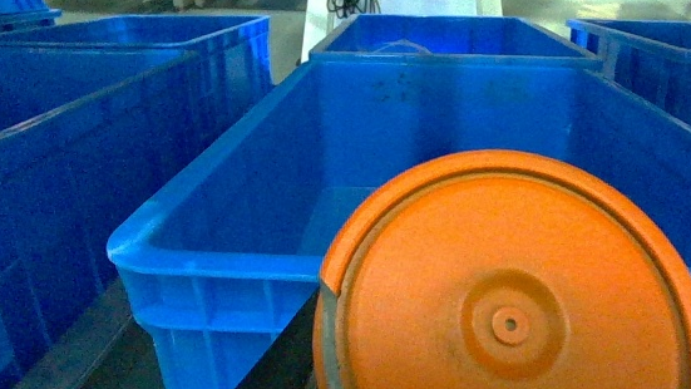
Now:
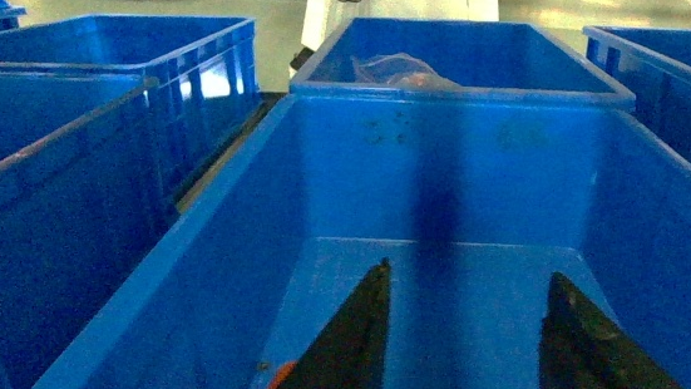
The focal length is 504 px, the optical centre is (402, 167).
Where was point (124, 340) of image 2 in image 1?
[217, 170]
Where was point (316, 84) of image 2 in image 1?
[331, 53]
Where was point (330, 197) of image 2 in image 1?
[344, 149]
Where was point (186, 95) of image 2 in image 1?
[214, 75]
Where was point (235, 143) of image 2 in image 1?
hidden
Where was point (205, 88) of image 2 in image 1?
[228, 72]
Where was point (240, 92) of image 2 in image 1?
[256, 79]
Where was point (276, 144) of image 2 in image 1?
[302, 91]
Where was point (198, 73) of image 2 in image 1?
[224, 57]
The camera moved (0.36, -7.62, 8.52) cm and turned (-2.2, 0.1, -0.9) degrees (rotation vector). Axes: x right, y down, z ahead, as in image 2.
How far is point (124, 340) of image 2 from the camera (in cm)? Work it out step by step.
Same point in image 1: (217, 170)
Lens distortion: small
Without the rotation = (217, 170) rotated by (2.2, -0.1, 0.9) degrees = (216, 148)
Parallax in y = 148 - 340 = -192 px
Pixels from centre = 148 - 167 = -19 px
Depth = (focal length × move down - pixels from centre × move ahead) / parallax = (504 × (-7.62) - (-19) × 8.52) / (-192) = (-3840.48 - (-161.88)) / (-192) = -3678.6 / (-192) = 19.2 cm
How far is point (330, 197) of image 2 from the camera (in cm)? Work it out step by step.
Same point in image 1: (344, 149)
Lens distortion: small
Without the rotation = (344, 149) rotated by (2.2, -0.1, 0.9) degrees = (343, 129)
Parallax in y = 129 - 197 = -68 px
Pixels from centre = 129 - 167 = -38 px
Depth = (focal length × move down - pixels from centre × move ahead) / parallax = (504 × (-7.62) - (-38) × 8.52) / (-68) = (-3840.48 - (-323.76)) / (-68) = -3516.72 / (-68) = 51.7 cm
